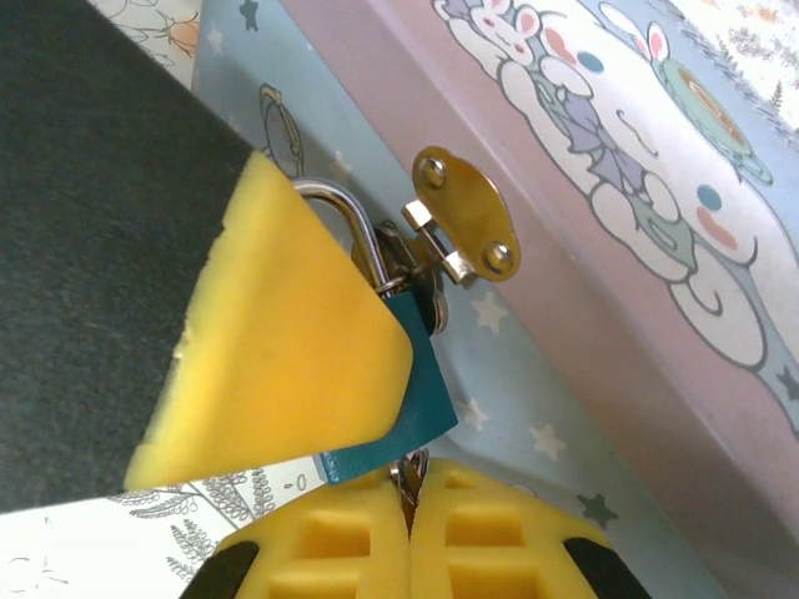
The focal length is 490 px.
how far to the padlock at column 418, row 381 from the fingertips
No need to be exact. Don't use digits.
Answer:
Twenty-seven millimetres
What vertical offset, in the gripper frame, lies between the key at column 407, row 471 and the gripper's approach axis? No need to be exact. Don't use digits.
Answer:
Up by ten millimetres
